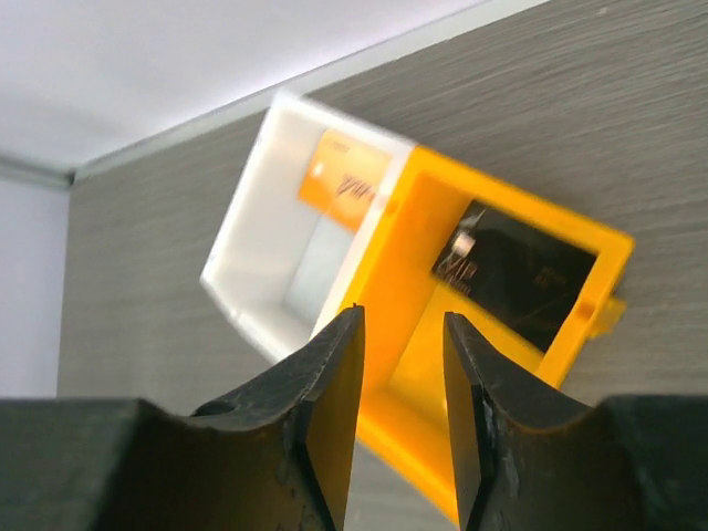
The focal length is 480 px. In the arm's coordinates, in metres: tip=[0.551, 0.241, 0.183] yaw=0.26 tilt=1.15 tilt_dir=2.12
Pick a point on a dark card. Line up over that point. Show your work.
Dark card: at (514, 268)
Going straight down, the gripper lands at: (535, 336)
Error right in the image ≈ -0.009 m
Error up in the image ≈ 0.039 m
Image right, in the arm's axes = (cos(yaw), sin(yaw)) = (cos(0.26), sin(0.26)) = (0.966, 0.257)
Image up, in the arm's axes = (-sin(yaw), cos(yaw)) = (-0.257, 0.966)
Move = error right × image right + error up × image up = -0.009 × (0.966, 0.257) + 0.039 × (-0.257, 0.966) = (-0.019, 0.035) m
New position = tip + move = (0.551, 0.241) + (-0.019, 0.035) = (0.532, 0.276) m
Distance to move = √((-0.019)² + 0.035²) = 0.040 m
Already lined up (within 0.02 m)? 0.040 ≥ 0.02, so no
